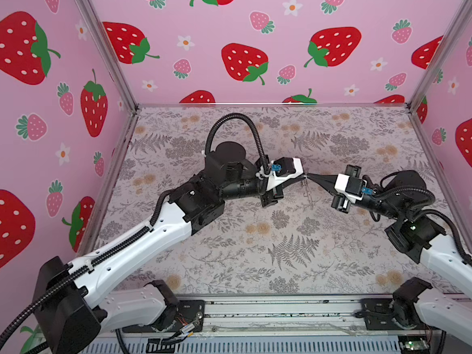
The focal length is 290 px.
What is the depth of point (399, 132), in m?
1.161
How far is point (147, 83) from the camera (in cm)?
119.3
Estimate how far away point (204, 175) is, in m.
0.559
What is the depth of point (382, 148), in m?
1.106
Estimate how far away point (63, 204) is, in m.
0.831
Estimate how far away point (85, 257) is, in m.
0.434
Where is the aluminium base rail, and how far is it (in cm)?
(310, 326), 74.6 cm
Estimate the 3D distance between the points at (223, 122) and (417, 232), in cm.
42.7
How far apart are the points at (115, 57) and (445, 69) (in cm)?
121.6
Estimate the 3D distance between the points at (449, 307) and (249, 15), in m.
0.938
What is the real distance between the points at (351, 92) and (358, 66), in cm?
13.0
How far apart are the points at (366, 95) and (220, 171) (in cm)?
93.1
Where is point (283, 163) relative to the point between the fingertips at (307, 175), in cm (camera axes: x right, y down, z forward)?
-6.2, -3.8, -11.5
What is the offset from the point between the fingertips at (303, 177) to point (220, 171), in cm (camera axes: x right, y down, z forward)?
-16.8, -3.0, -14.3
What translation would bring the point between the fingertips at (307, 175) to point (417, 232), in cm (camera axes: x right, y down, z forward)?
19.7, 9.8, -8.8
